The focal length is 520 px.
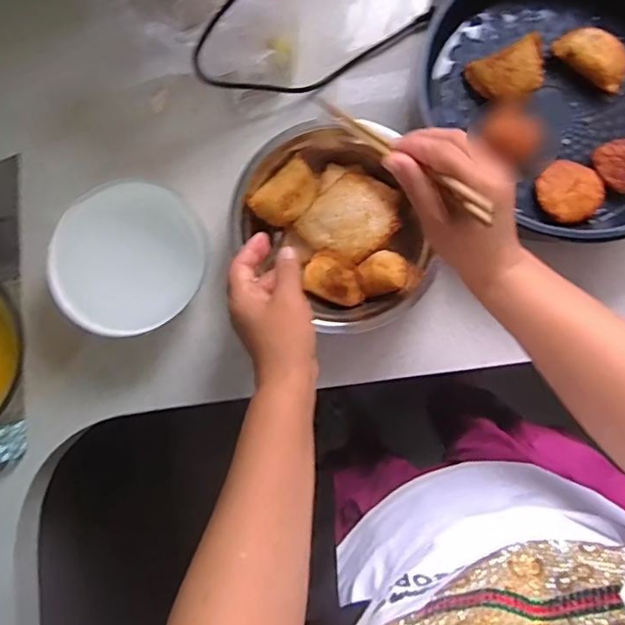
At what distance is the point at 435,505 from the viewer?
440 millimetres

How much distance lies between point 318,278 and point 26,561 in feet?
1.383

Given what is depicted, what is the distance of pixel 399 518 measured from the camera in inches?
17.61

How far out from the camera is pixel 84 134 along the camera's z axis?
0.587m

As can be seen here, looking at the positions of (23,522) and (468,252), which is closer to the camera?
(468,252)

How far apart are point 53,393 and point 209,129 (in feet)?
1.097

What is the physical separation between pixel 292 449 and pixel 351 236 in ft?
0.776

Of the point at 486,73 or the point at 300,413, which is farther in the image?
the point at 486,73

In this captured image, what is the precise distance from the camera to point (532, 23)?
54.7 centimetres

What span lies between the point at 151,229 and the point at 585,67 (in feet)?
1.609

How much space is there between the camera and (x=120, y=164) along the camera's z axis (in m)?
0.604

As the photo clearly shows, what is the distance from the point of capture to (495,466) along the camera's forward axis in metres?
0.463

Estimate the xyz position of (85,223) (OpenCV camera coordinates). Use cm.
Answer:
(-21.5, -9.0, 48.8)

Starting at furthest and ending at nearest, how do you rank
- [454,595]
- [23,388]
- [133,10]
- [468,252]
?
[23,388] > [133,10] > [468,252] > [454,595]

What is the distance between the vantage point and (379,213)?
0.549 meters

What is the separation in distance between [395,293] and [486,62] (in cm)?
26.6

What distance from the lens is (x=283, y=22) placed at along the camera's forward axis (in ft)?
1.734

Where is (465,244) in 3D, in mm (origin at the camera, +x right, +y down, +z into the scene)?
(110, -54, 375)

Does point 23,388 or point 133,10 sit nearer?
point 133,10

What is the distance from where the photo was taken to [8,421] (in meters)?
0.582

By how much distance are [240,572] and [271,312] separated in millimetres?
168

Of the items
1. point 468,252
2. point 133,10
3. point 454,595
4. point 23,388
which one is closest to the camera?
point 454,595

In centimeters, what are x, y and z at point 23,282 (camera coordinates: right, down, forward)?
(-31.8, -4.0, 57.8)
